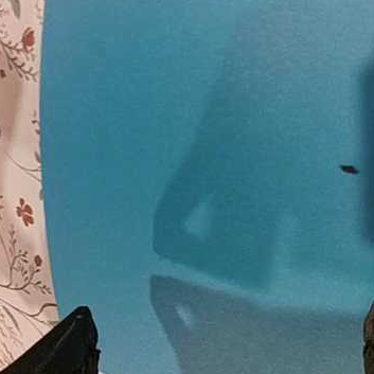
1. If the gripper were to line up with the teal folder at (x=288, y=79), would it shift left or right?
right
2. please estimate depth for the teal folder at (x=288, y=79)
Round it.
about 4 in
